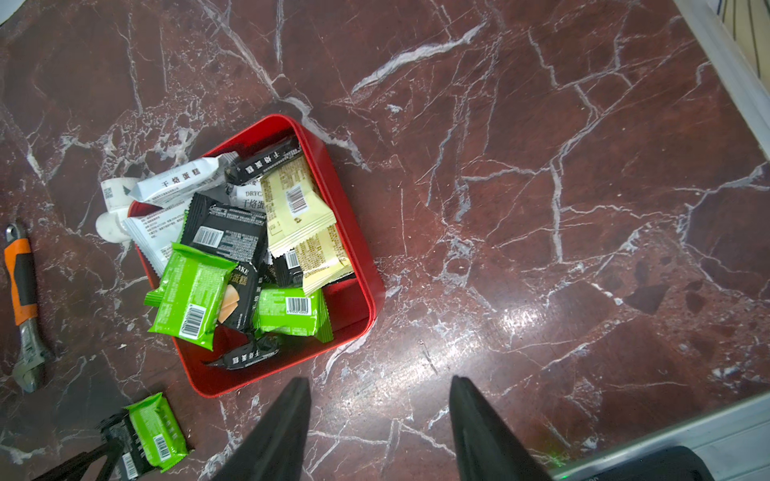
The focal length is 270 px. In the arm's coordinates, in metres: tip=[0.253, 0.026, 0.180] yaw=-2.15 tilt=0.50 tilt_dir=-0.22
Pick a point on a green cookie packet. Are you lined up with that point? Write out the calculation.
Green cookie packet: pixel (292, 313)
Spot straight below the gripper: (412, 292)
Offset right in the picture ~ -0.107 m
Offset up in the picture ~ -0.016 m
Picture right, in the arm's axes = (cos(yaw), sin(yaw)) = (cos(-2.15), sin(-2.15)) = (-0.547, -0.837)
Picture up, in the arm's axes = (-sin(yaw), cos(yaw)) = (0.837, -0.547)
Move = offset right * picture right + offset up * picture up = -0.107 * (-0.547, -0.837) + (-0.016) * (0.837, -0.547) = (0.045, 0.098) m
Goal = tip + move = (0.253, 0.026) + (0.045, 0.098) = (0.298, 0.124) m
Distance to move = sqrt(0.045**2 + 0.098**2) = 0.108 m
Lined up (within 0.02 m)? 0.108 >= 0.02, so no
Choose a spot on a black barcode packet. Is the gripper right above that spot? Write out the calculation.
Black barcode packet: pixel (225, 231)
Spot straight below the gripper: (412, 292)
Offset right in the picture ~ -0.162 m
Offset up in the picture ~ 0.053 m
Picture right, in the arm's axes = (cos(yaw), sin(yaw)) = (cos(-2.15), sin(-2.15)) = (-0.547, -0.837)
Picture up, in the arm's axes = (-sin(yaw), cos(yaw)) = (0.837, -0.547)
Move = offset right * picture right + offset up * picture up = -0.162 * (-0.547, -0.837) + 0.053 * (0.837, -0.547) = (0.133, 0.107) m
Goal = tip + move = (0.253, 0.026) + (0.133, 0.107) = (0.386, 0.133) m
Distance to move = sqrt(0.133**2 + 0.107**2) = 0.171 m
Lined up (within 0.02 m)? 0.171 >= 0.02, so no
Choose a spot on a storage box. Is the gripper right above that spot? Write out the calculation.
Storage box: pixel (354, 296)
Spot straight below the gripper: (412, 292)
Offset right in the picture ~ -0.058 m
Offset up in the picture ~ -0.006 m
Picture right, in the arm's axes = (cos(yaw), sin(yaw)) = (cos(-2.15), sin(-2.15)) = (-0.547, -0.837)
Picture up, in the arm's axes = (-sin(yaw), cos(yaw)) = (0.837, -0.547)
Move = offset right * picture right + offset up * picture up = -0.058 * (-0.547, -0.837) + (-0.006) * (0.837, -0.547) = (0.027, 0.052) m
Goal = tip + move = (0.253, 0.026) + (0.027, 0.052) = (0.280, 0.078) m
Distance to move = sqrt(0.027**2 + 0.052**2) = 0.059 m
Lined up (within 0.02 m)? 0.059 >= 0.02, so no
